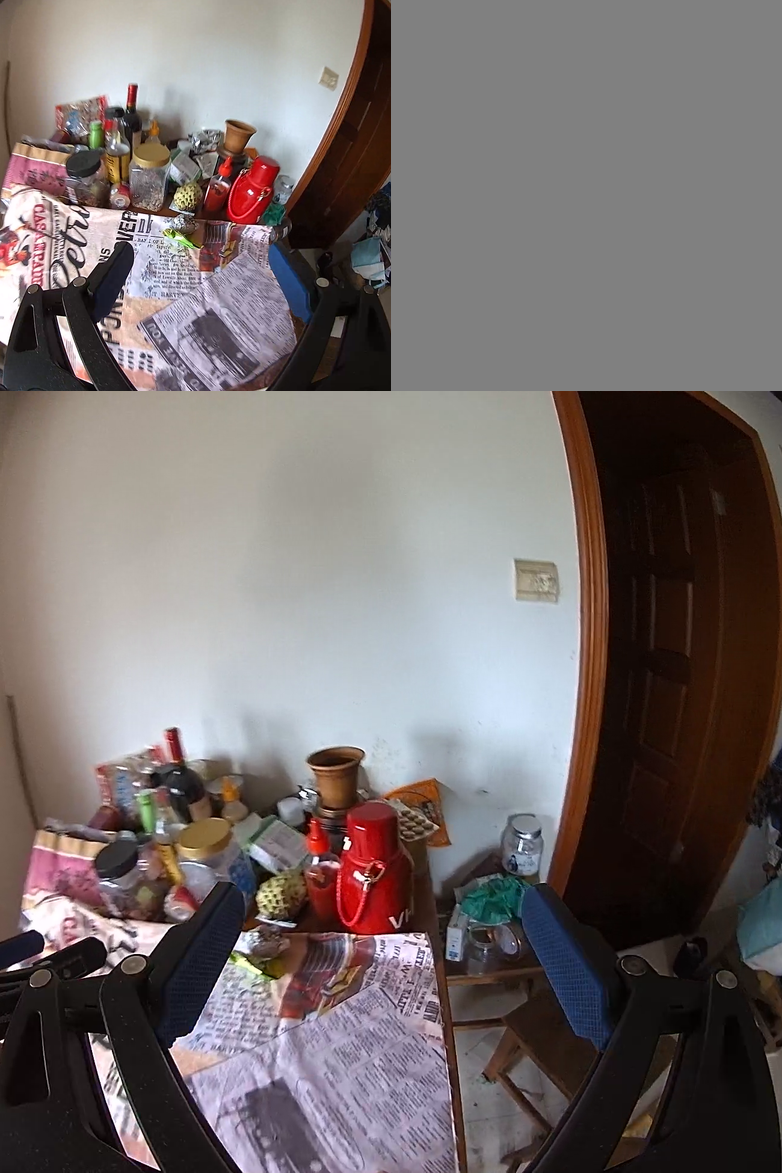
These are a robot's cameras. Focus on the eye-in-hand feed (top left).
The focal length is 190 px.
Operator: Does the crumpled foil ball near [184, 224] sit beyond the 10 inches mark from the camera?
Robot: Yes.
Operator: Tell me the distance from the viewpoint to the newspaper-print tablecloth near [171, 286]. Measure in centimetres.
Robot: I'd say 34.2 centimetres.
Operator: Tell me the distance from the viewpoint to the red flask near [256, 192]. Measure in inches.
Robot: Roughly 16.1 inches from the viewpoint.
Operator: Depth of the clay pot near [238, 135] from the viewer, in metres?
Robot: 0.436 metres, roughly.
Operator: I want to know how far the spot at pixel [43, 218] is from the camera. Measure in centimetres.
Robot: 34.2 centimetres or so.
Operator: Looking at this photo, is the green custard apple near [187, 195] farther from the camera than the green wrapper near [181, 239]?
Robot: Yes.
